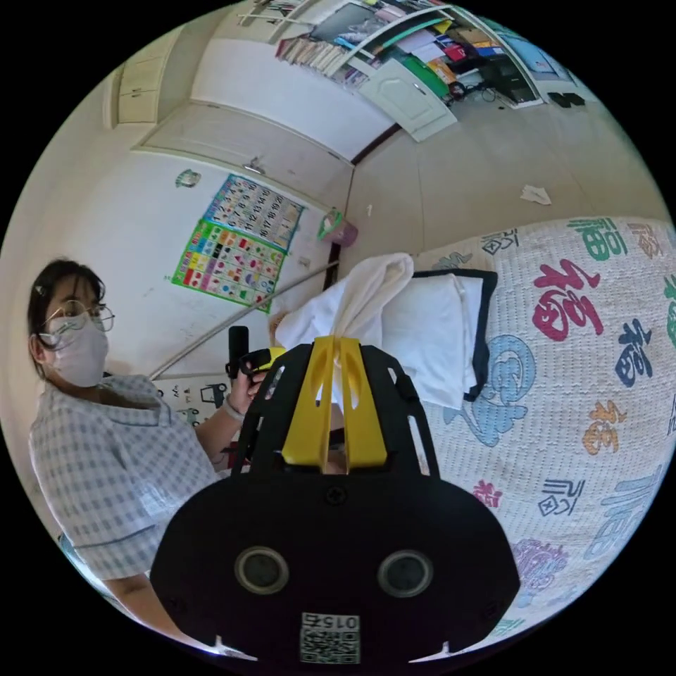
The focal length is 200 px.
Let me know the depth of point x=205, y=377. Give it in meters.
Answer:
around 1.184 meters
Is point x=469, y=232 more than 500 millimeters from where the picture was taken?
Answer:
yes
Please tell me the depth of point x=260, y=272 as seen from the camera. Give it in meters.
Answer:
around 1.440 meters
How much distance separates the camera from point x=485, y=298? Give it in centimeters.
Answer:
around 23.9 centimeters
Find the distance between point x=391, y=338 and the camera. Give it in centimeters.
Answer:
around 29.1 centimeters
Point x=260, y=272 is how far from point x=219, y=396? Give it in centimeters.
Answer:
around 97.5 centimeters
